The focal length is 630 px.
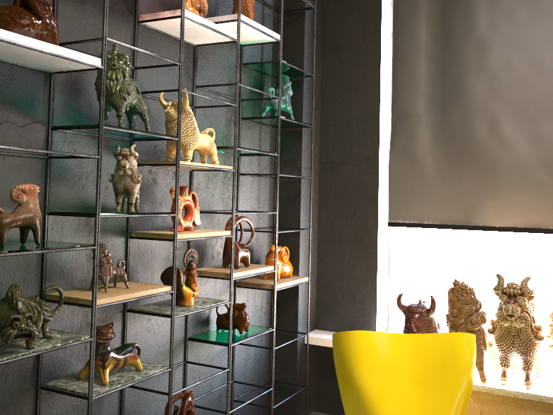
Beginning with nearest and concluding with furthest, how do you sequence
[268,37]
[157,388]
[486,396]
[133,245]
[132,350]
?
[132,350], [133,245], [157,388], [486,396], [268,37]

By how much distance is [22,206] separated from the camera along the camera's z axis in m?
2.16

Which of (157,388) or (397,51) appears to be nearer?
(157,388)

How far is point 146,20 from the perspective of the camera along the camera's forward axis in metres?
2.85

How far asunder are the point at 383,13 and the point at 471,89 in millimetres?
828

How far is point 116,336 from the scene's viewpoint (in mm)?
2854

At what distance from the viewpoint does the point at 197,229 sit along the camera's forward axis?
130 inches

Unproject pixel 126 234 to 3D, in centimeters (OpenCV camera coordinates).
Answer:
(-69, 12, 288)

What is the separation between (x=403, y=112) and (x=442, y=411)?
205 centimetres

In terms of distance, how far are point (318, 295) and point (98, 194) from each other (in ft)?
7.92

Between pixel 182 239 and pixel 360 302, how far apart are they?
1850 mm

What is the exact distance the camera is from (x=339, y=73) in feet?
14.3

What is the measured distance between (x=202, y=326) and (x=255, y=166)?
1075 mm

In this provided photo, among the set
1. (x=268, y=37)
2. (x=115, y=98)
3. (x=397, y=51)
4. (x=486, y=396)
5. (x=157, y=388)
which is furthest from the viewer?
(x=397, y=51)

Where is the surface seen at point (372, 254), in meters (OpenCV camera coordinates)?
(0.65, 0.31, 4.26)

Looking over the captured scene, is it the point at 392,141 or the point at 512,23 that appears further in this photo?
the point at 392,141

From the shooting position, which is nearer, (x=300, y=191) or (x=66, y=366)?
(x=66, y=366)

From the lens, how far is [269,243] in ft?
13.7

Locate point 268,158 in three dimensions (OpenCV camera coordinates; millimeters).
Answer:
(-56, -326, 4124)

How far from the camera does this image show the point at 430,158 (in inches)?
160

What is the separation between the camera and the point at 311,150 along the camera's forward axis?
4300 millimetres

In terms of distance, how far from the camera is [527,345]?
327 centimetres

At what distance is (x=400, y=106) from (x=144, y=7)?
1939mm
